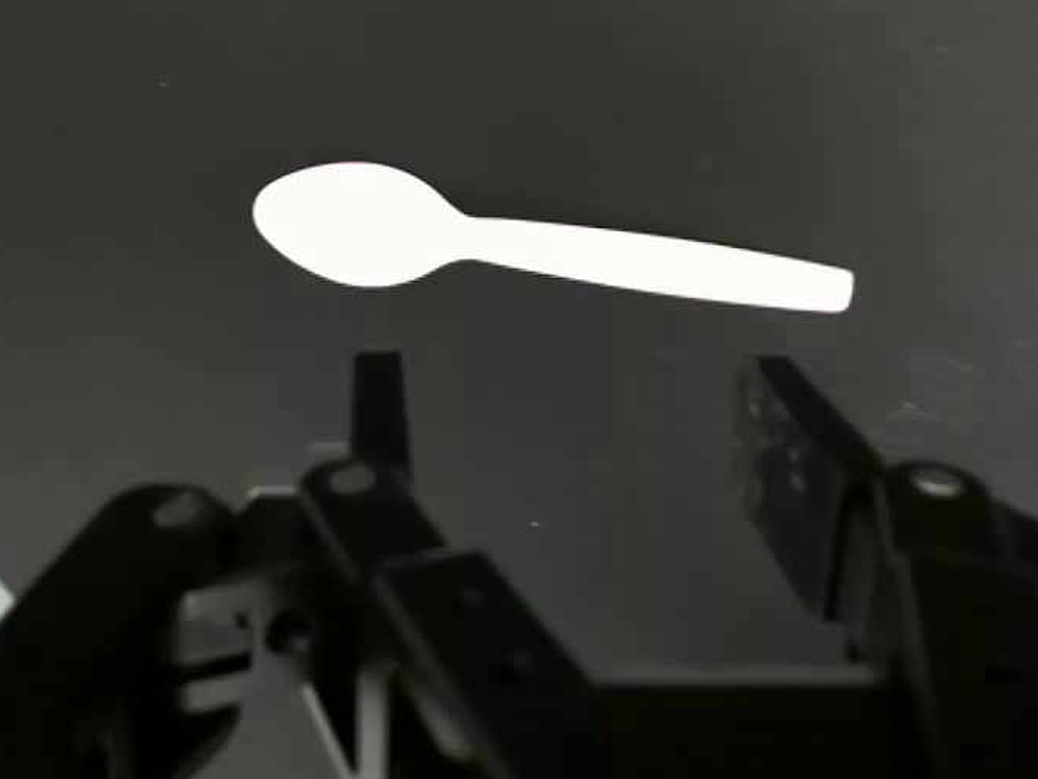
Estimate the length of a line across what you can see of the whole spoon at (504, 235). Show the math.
Real size ≈ 14.3 cm
Opposite edges: (251, 216), (803, 259)
Apparent size = sqrt((803 - 251)^2 + (259 - 216)^2) = 554 px
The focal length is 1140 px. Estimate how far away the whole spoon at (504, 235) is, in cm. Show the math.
Distance = focal length * real size / apparent size = 1140 * 14.3 / 554 = 29.4 cm
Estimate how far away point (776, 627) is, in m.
0.312
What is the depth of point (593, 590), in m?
0.328
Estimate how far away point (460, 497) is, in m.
0.331
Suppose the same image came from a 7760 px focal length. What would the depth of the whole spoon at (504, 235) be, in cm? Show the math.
Distance = focal length * real size / apparent size = 7760 * 14.3 / 554 = 200.3 cm
